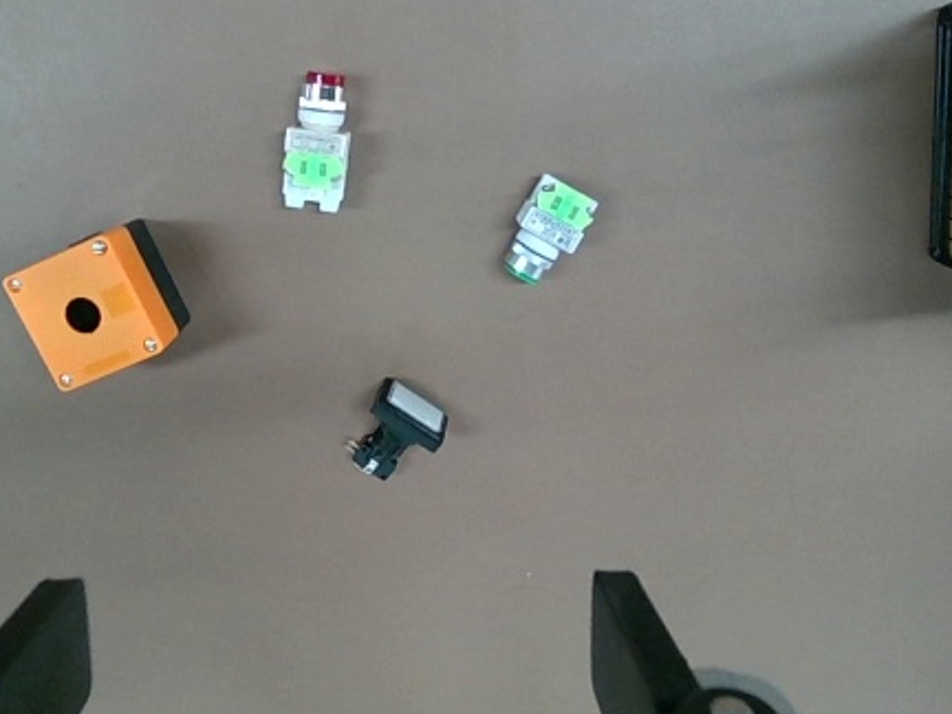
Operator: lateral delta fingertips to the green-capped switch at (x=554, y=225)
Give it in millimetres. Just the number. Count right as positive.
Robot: +103
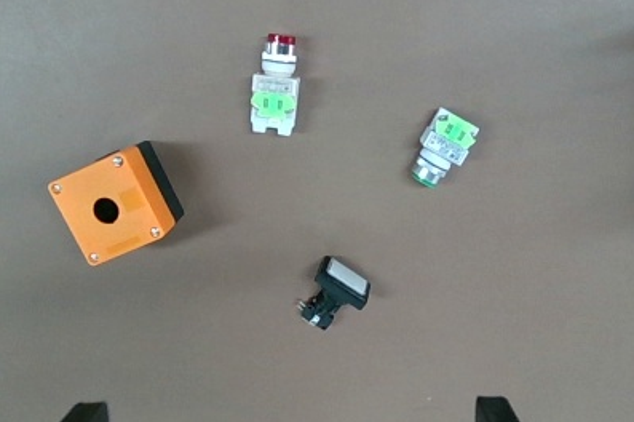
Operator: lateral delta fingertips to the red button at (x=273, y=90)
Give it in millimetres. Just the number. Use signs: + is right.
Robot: -41
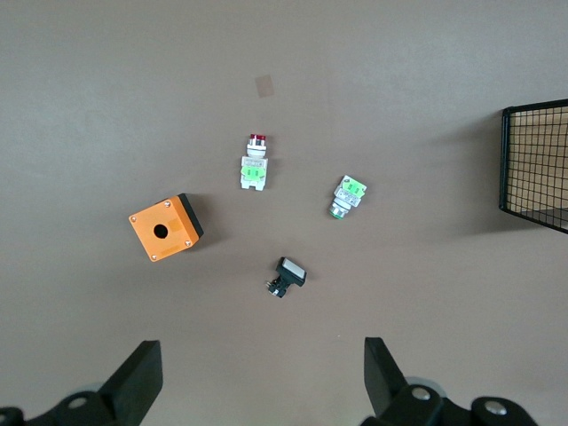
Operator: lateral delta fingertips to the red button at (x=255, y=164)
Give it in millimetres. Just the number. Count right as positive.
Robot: -38
